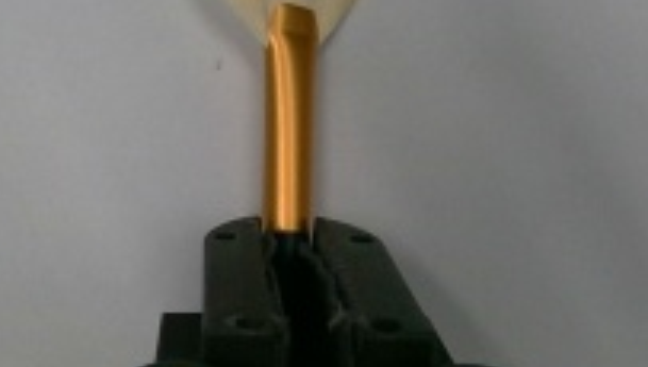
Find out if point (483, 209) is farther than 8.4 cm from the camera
Yes.
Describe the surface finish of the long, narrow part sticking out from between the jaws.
smooth and shiny, like metal
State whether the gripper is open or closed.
mostly closed, around an object
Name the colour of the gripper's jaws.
The gripper's jaws are black.
